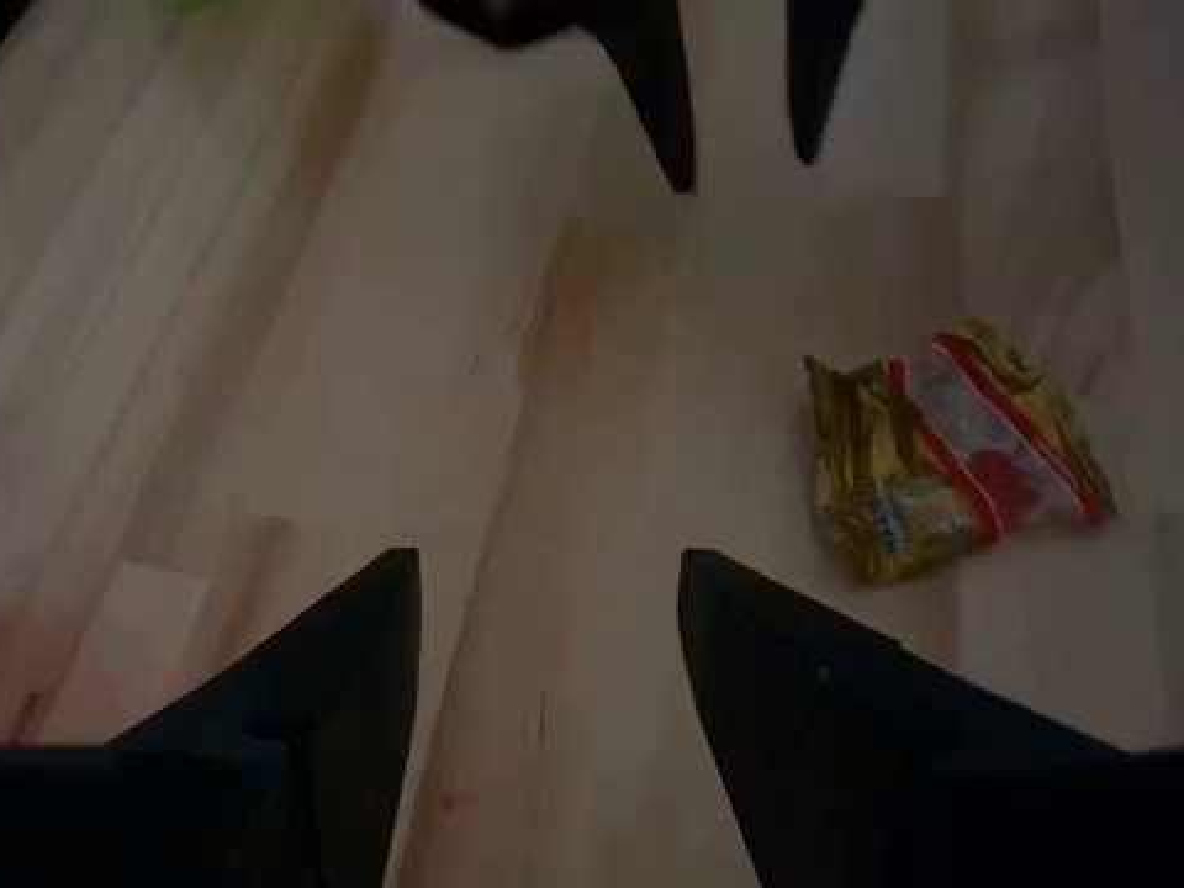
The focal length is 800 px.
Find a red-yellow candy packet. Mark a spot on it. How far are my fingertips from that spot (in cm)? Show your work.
Where the fingertips would meet: at (557, 590), depth ≈ 11.0 cm
Red-yellow candy packet: at (953, 464), depth ≈ 23.3 cm
Forward = object depth - fingertip depth = 23.3 - 11.0 = 12.3 cm
Right of the fingertips ≈ 12.8 cm
Down from the fingertips ≈ -1.5 cm
Straight-line distance = √(forward² + right² + down²) = √(12.3² + 12.8² + (-1.5)²) = 17.8 cm
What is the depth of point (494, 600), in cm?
25.7
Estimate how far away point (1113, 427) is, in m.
0.238
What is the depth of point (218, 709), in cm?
6.3
